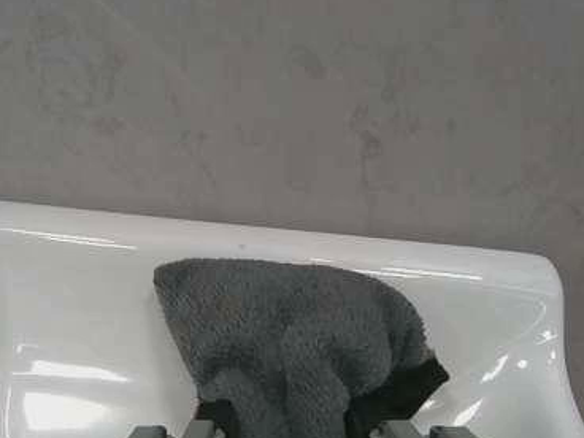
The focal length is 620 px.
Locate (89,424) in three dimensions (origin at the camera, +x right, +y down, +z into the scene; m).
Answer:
(-0.074, 0.075, 0.216)

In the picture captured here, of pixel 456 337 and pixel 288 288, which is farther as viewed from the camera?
pixel 456 337

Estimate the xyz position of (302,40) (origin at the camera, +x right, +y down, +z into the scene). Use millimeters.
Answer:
(3, -61, 218)

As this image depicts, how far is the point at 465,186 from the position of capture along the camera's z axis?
24.3cm

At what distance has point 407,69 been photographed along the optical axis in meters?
0.223

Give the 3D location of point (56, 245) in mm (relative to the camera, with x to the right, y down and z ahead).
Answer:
(-91, 10, 233)

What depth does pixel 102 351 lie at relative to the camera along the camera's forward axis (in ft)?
0.746

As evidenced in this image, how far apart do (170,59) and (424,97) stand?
0.091 m

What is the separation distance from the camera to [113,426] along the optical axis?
216 mm

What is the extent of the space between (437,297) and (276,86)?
97 millimetres

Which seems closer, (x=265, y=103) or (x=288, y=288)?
(x=288, y=288)

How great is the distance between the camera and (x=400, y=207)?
0.247 m

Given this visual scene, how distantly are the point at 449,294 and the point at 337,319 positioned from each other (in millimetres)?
62

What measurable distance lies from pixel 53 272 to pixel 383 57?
0.478ft

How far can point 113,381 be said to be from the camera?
224 mm

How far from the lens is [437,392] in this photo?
0.221 meters

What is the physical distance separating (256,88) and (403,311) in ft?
0.311

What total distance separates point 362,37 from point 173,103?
7.1 centimetres

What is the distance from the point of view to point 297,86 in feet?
0.739

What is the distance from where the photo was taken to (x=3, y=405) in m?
0.224
